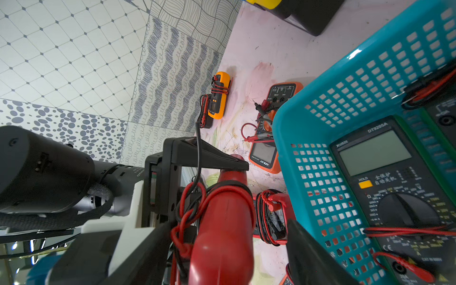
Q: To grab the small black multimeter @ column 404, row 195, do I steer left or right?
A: Right
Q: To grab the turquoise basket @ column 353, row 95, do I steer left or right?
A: Right
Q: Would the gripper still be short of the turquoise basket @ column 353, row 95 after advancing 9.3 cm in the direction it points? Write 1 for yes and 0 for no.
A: 1
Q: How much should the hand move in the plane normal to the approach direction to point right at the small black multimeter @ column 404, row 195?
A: 0.195 m right, then 0.042 m down
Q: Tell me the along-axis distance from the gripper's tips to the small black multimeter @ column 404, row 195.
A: 0.070 m
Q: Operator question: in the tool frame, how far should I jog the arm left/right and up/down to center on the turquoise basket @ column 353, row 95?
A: 0.163 m right, then 0.043 m up
